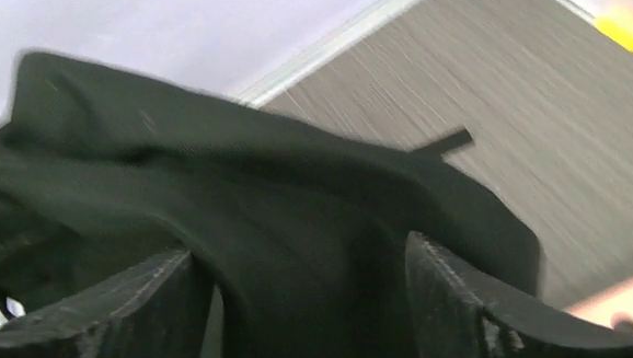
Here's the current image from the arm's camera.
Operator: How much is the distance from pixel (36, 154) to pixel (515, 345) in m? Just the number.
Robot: 0.16
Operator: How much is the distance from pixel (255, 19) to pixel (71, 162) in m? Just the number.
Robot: 0.54
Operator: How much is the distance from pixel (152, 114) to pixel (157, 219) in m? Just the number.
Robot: 0.04
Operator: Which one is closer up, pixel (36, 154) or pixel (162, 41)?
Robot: pixel (36, 154)
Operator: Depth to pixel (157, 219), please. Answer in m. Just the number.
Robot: 0.13
